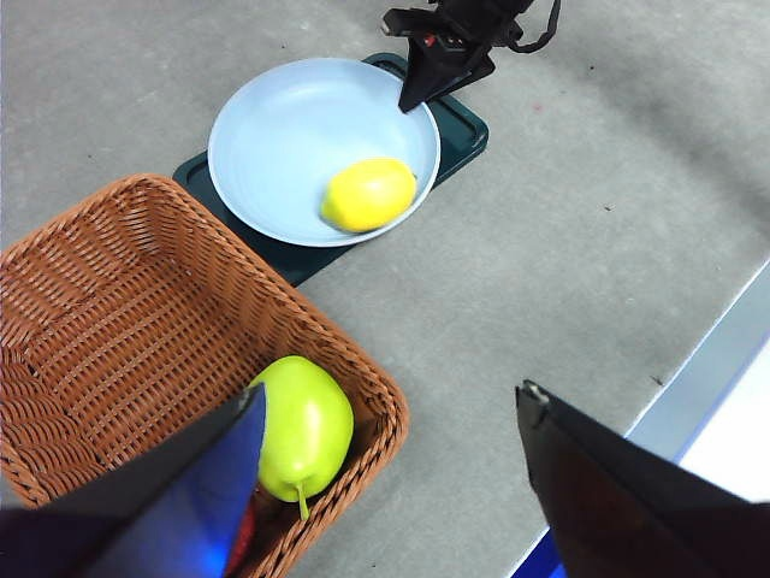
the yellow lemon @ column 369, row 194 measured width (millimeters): 54
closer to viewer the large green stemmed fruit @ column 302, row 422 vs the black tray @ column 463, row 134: large green stemmed fruit
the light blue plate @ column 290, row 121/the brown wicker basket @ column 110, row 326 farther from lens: light blue plate
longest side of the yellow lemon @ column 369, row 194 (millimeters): 83
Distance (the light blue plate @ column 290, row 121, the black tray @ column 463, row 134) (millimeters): 169
